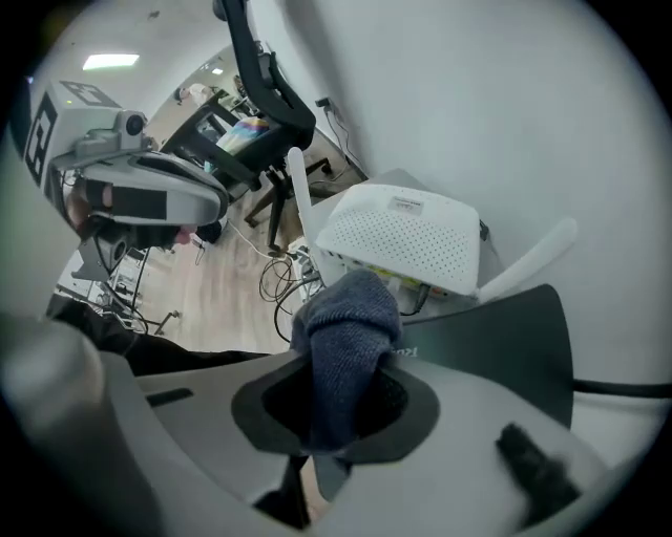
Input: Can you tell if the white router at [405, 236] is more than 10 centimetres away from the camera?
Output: Yes
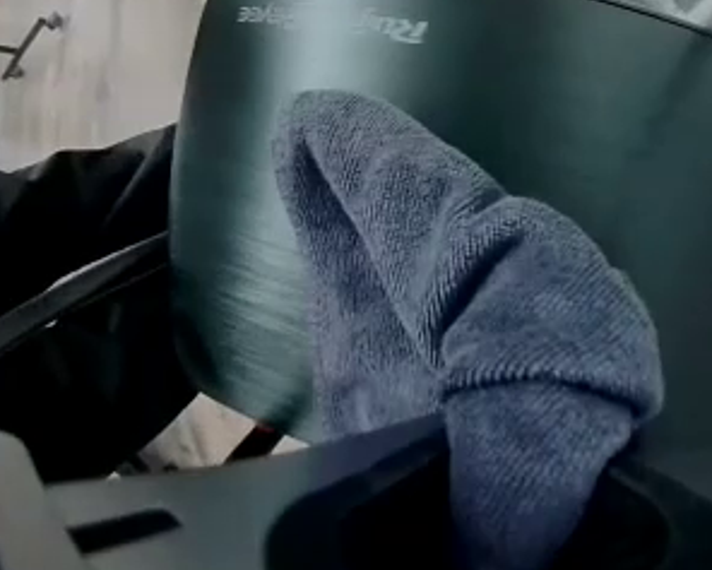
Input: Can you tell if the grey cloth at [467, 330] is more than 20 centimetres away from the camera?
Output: No
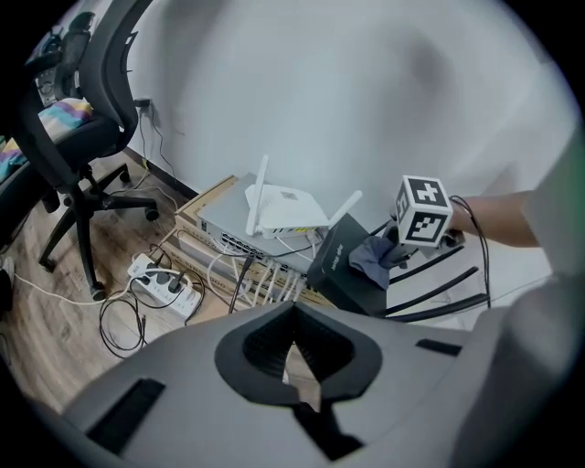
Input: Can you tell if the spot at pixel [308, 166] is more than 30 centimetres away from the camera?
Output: Yes
